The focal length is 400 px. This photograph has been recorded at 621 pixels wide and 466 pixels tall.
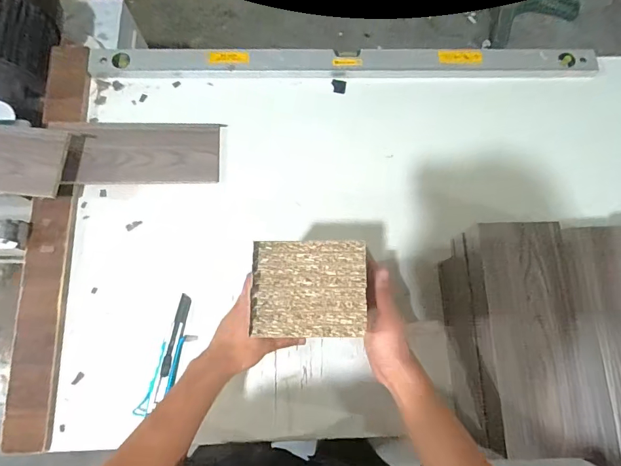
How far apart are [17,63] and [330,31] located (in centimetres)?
119.6

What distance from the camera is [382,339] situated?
49.3cm

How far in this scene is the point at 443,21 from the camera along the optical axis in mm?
1724

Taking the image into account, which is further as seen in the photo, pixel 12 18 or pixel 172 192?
pixel 12 18

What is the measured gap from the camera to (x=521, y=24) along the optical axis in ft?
5.479

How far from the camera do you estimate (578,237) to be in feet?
1.756

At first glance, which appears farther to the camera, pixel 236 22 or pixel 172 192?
pixel 236 22

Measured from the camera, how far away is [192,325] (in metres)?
0.678

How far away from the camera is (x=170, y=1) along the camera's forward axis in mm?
1611

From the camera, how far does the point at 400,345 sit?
48.2 cm

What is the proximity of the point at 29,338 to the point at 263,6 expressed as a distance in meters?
1.454

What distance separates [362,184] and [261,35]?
121.3 centimetres

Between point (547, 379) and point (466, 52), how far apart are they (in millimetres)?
609

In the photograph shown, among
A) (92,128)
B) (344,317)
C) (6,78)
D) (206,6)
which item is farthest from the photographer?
(206,6)

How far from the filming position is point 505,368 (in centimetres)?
51.4

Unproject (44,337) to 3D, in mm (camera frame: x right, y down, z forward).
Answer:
(-426, 167, 643)

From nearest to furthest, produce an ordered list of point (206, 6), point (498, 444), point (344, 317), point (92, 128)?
1. point (344, 317)
2. point (498, 444)
3. point (92, 128)
4. point (206, 6)

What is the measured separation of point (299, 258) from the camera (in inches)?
16.10

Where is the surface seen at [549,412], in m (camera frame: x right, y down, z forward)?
(0.300, 0.226, 0.504)

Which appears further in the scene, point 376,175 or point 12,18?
point 12,18

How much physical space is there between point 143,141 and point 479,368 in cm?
65.8

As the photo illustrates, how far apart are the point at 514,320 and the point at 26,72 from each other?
1.022 m

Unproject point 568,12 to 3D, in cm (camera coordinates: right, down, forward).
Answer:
(103.8, -88.8, 161.1)
